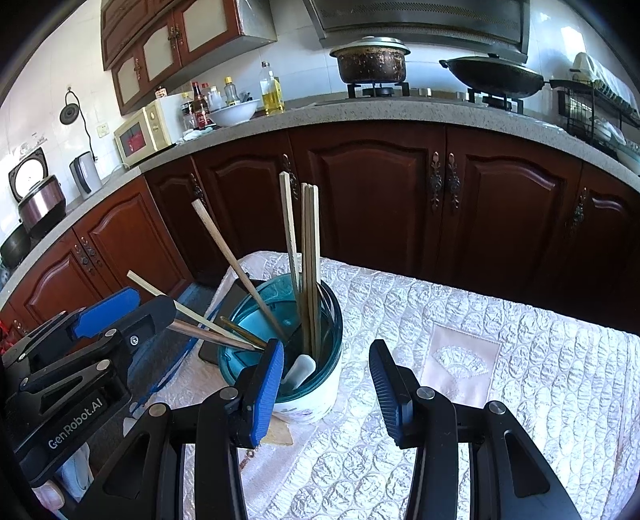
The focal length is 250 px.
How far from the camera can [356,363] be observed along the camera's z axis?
0.312m

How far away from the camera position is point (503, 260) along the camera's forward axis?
1.898ft

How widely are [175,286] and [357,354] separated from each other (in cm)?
120.5

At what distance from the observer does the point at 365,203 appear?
0.646 m

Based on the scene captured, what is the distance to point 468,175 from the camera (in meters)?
0.478

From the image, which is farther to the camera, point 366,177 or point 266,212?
point 266,212

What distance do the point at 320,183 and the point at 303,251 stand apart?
494mm

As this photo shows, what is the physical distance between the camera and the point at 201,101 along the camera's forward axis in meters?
0.804

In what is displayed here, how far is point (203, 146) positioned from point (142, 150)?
72.1 cm

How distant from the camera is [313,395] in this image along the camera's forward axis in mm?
193

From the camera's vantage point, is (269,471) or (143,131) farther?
(143,131)

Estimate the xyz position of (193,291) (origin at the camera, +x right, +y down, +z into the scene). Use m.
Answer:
(-0.744, 0.044, 1.292)

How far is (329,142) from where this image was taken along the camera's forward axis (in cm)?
55.3

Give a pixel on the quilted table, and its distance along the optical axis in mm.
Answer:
(499,360), 252 mm

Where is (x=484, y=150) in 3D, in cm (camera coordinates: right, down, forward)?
(37.5, -31.1, 41.8)

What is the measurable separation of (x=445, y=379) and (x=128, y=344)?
320 mm

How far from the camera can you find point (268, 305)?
26.0 cm
